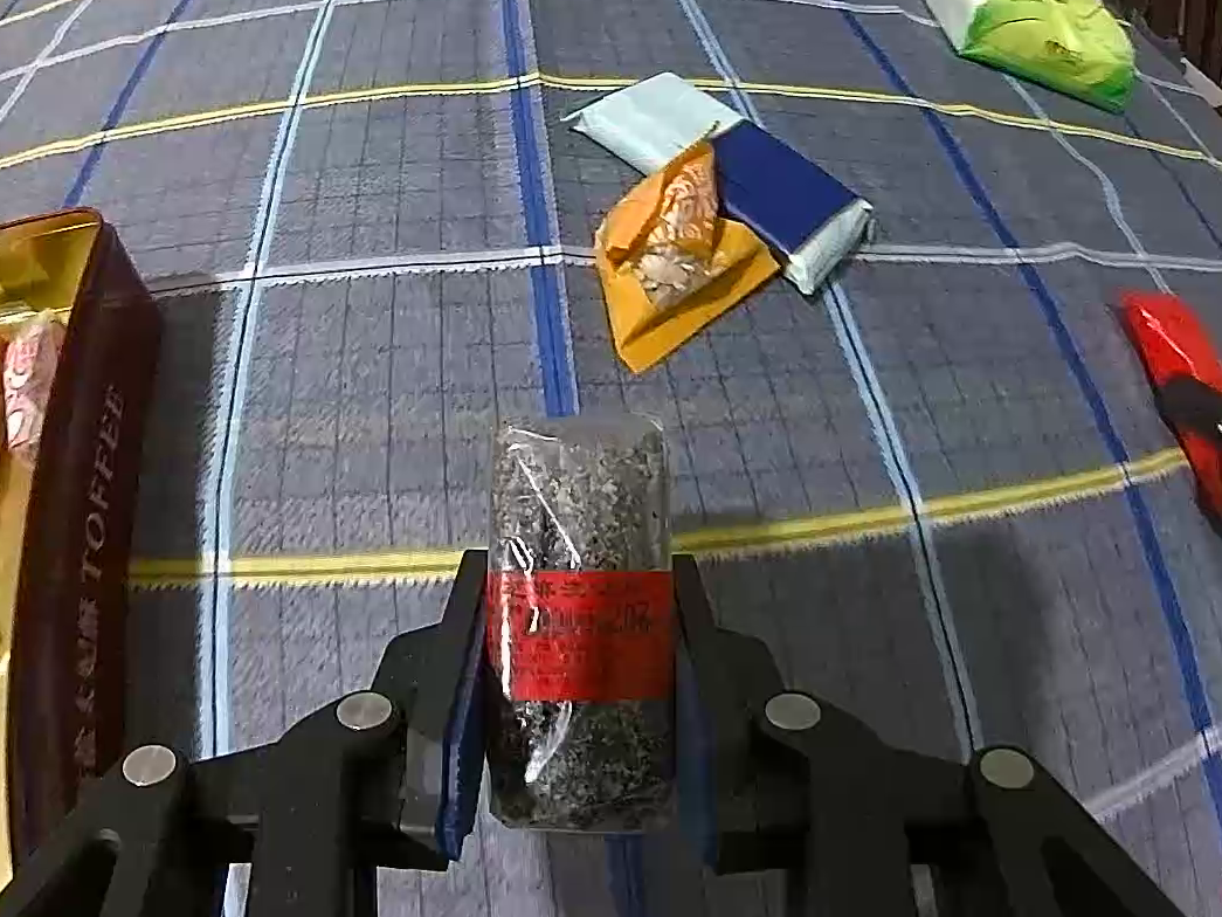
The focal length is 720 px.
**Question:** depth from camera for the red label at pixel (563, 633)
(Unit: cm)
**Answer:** Close to 9.0 centimetres.

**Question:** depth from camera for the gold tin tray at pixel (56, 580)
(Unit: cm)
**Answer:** Close to 13.7 centimetres.

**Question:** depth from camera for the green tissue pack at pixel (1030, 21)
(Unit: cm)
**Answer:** Close to 33.5 centimetres.

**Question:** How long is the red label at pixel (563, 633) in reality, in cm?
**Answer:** close to 2.4 centimetres

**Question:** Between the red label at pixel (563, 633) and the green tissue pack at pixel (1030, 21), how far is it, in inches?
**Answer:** Close to 17.8 inches.

